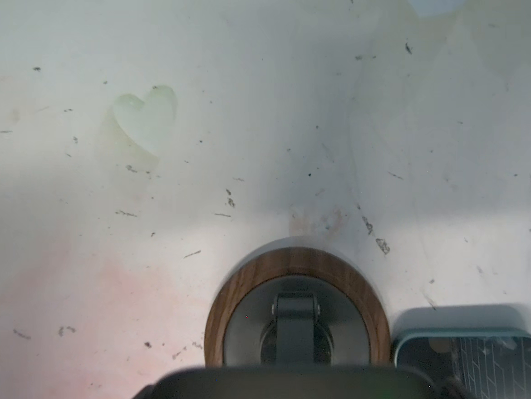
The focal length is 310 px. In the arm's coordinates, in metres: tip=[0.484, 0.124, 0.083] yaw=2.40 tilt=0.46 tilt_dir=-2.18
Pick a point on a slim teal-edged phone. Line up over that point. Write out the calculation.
Slim teal-edged phone: at (485, 376)
Where the gripper would land: (292, 398)
Gap right in the image ≈ 0.089 m
Gap up in the image ≈ -0.020 m, ignoring height (the point only appears above the landing spot because of the viewpoint)
Image right, in the arm's axes = (cos(yaw), sin(yaw)) = (cos(2.40), sin(2.40)) = (-0.737, 0.675)
Image up, in the arm's axes = (-sin(yaw), cos(yaw)) = (-0.675, -0.737)
Move = gap right · image right + gap up · image up = 0.089 · (-0.737, 0.675) + (-0.020) · (-0.675, -0.737) = (-0.052, 0.075) m
New position = tip + move = (0.484, 0.124) + (-0.052, 0.075) = (0.432, 0.199) m
Length of the move = √((-0.052)² + 0.075²) = 0.091 m
Lined up before the move (within 0.02 m)? 0.091 ≥ 0.02, so no
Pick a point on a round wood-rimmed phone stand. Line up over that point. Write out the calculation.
Round wood-rimmed phone stand: at (296, 311)
Where the gripper would land: (292, 398)
Gap right in the image ≈ -0.002 m
Gap up in the image ≈ 0.014 m
Image right, in the arm's axes = (cos(yaw), sin(yaw)) = (cos(2.40), sin(2.40)) = (-0.737, 0.675)
Image up, in the arm's axes = (-sin(yaw), cos(yaw)) = (-0.675, -0.737)
Move = gap right · image right + gap up · image up = -0.002 · (-0.737, 0.675) + 0.014 · (-0.675, -0.737) = (-0.008, -0.012) m
New position = tip + move = (0.484, 0.124) + (-0.008, -0.012) = (0.476, 0.112) m
Length of the move = √((-0.008)² + (-0.012)²) = 0.014 m
Lined up before the move (within 0.02 m)? 0.014 < 0.02, so yes
